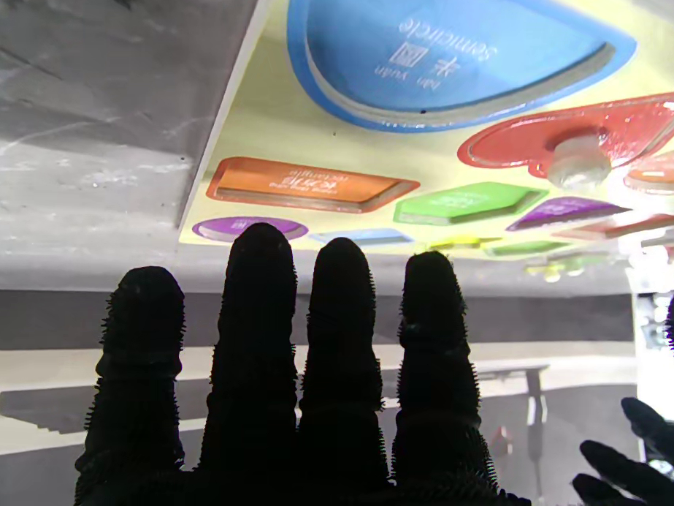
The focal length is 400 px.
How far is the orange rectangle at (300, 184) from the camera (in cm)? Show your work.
Actual size ≈ 6.5 cm
Endpoints: (212, 176), (402, 195)
Size in pixels = √((402 - 212)² + (195 - 176)²) = 191 px
Depth = focal length × actual size / size in pixels = 400 × 6.5 / 191 = 13.6 cm
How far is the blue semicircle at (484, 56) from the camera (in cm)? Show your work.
Actual size ≈ 5.9 cm
Endpoints: (290, 56), (633, 56)
Size in pixels = 633 - 290 = 343 px
Depth = focal length × actual size / size in pixels = 400 × 5.9 / 343 = 6.9 cm
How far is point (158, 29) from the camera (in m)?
0.064
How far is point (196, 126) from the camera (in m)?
0.094
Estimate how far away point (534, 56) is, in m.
0.068
